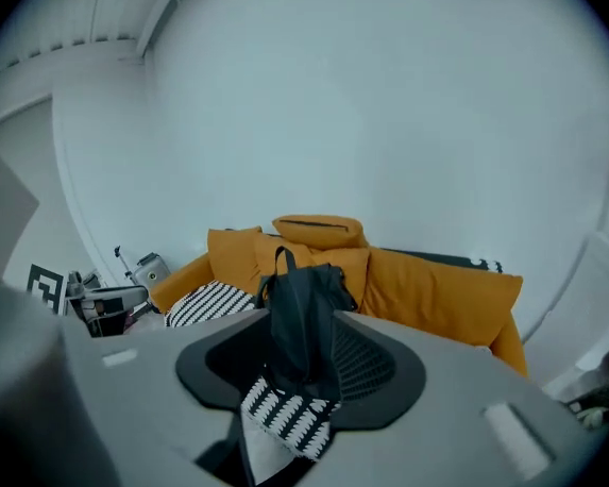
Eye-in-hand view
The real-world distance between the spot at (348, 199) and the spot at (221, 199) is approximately 0.83 metres.
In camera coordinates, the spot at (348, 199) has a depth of 0.58 metres.
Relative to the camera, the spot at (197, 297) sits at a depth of 0.91 metres.
